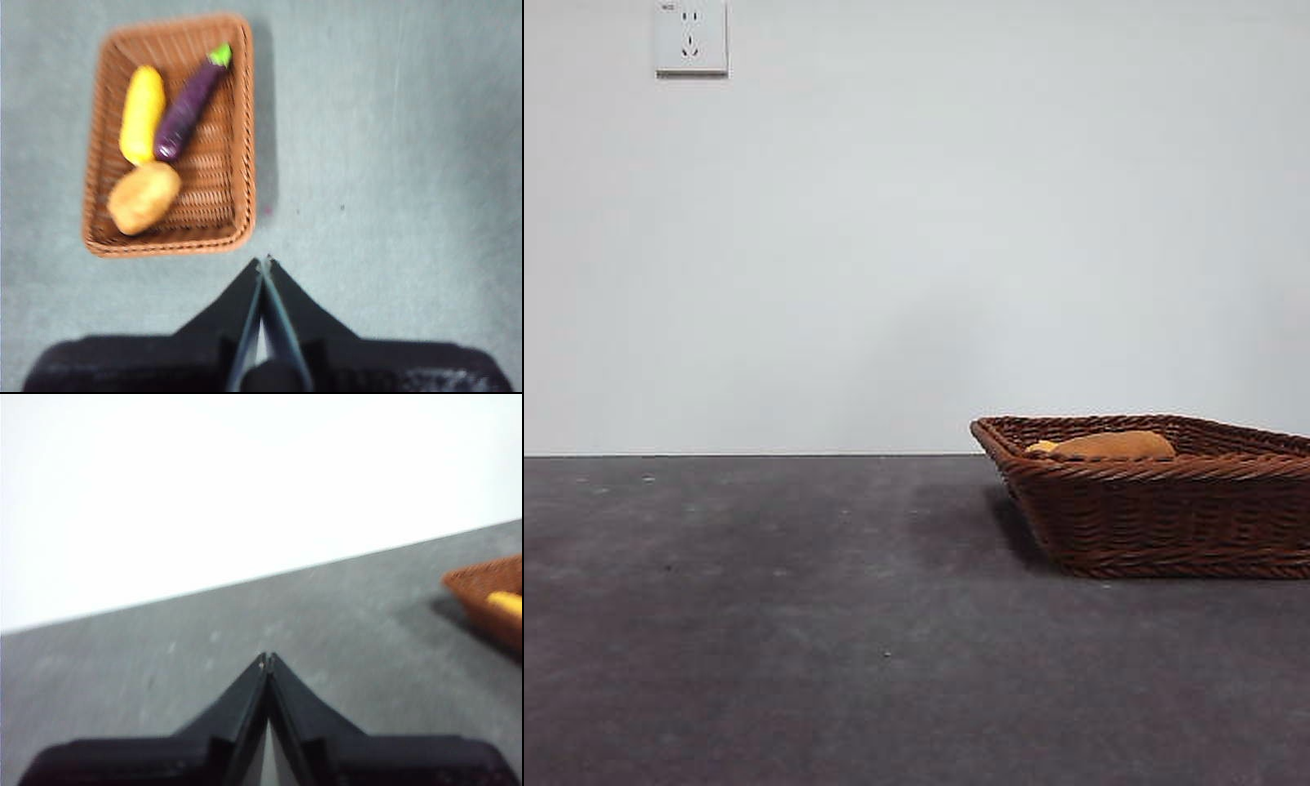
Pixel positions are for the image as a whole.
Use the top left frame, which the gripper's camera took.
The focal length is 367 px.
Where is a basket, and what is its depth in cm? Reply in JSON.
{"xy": [237, 122], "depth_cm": 43.5}
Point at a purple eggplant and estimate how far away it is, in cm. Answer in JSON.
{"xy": [186, 107], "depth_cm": 43.7}
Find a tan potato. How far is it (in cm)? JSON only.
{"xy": [144, 197], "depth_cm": 39.6}
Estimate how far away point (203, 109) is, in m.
0.456
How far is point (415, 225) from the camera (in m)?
0.422
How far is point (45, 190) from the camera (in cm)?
49.2
